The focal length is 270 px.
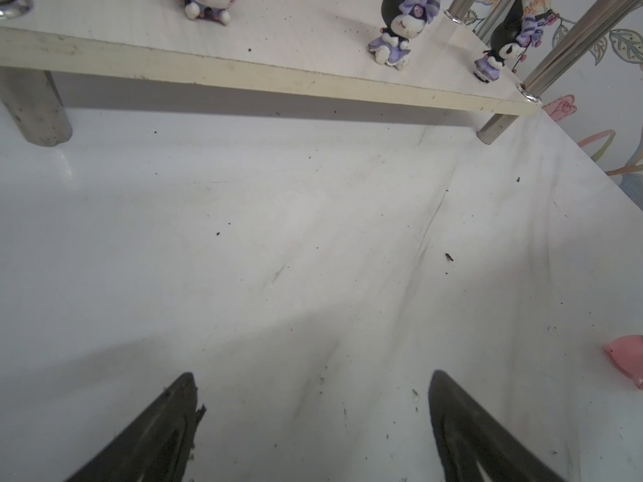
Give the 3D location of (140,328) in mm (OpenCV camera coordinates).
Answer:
(-86, 39, 128)

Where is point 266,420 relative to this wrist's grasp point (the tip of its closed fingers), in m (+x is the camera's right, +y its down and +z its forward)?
(-0.023, 0.031, 0.035)

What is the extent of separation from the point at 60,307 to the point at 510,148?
511 mm

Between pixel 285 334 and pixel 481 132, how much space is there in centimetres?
37.8

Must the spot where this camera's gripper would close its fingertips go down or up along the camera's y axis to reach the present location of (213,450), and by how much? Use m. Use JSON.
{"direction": "down", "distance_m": 0.036}

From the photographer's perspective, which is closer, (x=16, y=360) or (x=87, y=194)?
(x=16, y=360)

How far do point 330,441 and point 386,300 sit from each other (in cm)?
8.6

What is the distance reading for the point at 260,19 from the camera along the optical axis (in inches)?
7.02

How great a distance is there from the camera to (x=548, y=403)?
0.199 metres

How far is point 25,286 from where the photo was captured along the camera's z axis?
119mm

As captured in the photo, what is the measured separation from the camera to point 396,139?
0.295 metres

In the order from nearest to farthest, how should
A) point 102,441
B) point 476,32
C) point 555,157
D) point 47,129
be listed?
point 102,441, point 47,129, point 555,157, point 476,32

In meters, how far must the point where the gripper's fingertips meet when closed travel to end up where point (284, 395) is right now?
0.051

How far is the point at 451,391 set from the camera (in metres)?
0.084

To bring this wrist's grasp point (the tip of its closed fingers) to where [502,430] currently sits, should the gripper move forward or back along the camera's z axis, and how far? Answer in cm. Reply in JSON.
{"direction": "back", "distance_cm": 2.5}

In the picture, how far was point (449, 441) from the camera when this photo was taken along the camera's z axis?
85mm

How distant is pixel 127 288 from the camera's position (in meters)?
0.134

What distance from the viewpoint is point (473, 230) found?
0.267m

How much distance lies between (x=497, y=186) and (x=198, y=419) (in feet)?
1.197

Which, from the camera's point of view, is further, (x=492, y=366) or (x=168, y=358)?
(x=492, y=366)

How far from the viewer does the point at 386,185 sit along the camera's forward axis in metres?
0.250

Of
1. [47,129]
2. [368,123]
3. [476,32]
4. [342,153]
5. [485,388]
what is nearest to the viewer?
[47,129]

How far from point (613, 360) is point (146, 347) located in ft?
1.201

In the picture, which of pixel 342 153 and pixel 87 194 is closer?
pixel 87 194

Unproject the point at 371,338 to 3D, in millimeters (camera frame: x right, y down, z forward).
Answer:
(31, 56, 171)

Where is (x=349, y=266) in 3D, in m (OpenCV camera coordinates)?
(0.019, 0.017, 0.191)

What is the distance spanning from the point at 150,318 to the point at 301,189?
126 mm
